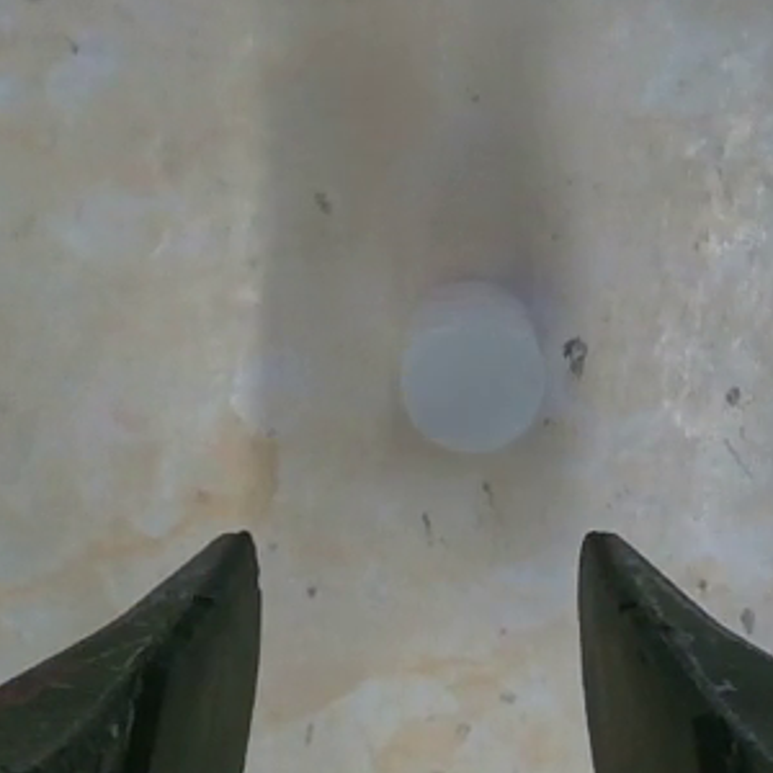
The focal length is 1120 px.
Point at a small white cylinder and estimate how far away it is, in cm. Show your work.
Location: (475, 364)
Endpoints: (403, 367), (544, 367)
Apparent size = 544 − 403 = 141 px
Real size ≈ 1.9 cm
Depth = focal length × real size ÷ apparent size = 1120 × 1.9 ÷ 141 = 15.1 cm
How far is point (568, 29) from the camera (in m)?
0.15
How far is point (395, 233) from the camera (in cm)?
16.5
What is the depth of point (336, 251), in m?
0.17
